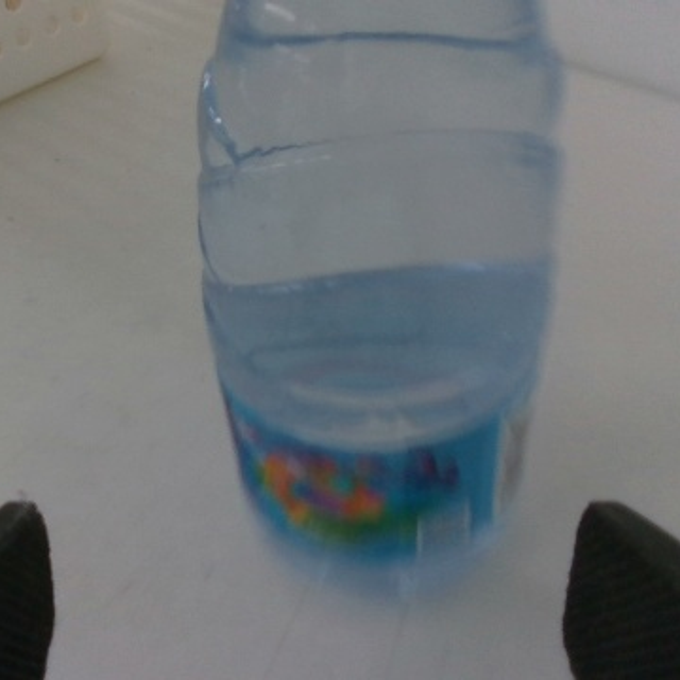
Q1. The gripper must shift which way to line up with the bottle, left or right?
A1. right

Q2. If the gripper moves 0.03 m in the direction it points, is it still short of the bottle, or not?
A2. Yep.

